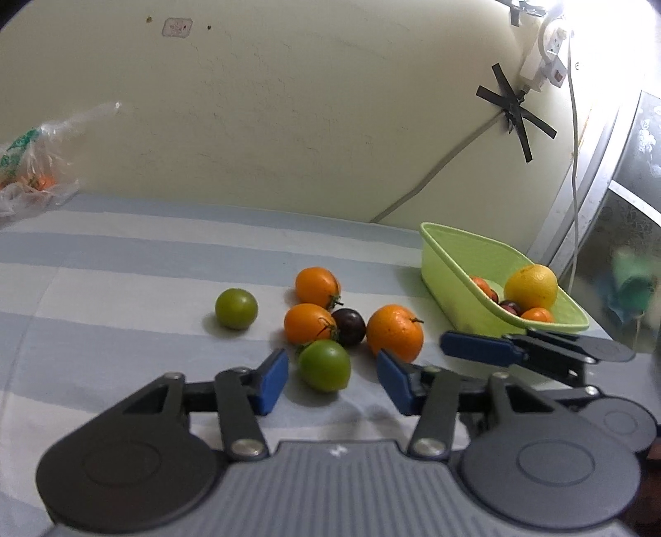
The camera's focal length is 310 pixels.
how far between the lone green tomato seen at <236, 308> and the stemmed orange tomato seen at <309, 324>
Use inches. Around 1.8 inches, point to point.
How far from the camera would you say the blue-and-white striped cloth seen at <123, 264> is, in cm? Roughly 20.3 centimetres.
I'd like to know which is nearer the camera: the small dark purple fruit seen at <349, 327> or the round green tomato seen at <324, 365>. The round green tomato sits closer.
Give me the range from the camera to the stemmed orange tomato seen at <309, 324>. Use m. The stemmed orange tomato seen at <309, 324> sits about 0.178 metres away.
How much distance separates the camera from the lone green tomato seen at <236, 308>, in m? Approximately 0.178 metres.
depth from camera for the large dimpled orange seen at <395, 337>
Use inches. Maybe 7.2 inches.
